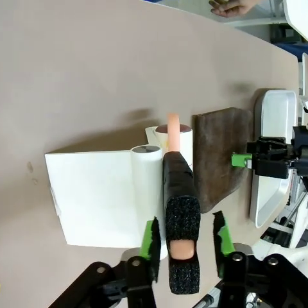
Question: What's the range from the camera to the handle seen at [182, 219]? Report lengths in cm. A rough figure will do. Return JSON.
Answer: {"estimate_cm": 12}

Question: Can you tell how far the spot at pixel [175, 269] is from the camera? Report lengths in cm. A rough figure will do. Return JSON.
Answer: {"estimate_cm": 14}

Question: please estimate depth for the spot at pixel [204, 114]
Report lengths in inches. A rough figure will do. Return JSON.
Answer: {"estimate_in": 14}

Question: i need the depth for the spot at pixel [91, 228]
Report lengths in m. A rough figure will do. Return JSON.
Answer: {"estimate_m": 0.22}

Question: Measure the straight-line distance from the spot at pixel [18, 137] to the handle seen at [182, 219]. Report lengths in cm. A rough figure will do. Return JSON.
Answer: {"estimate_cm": 16}

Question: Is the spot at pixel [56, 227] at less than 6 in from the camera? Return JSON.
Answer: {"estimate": false}

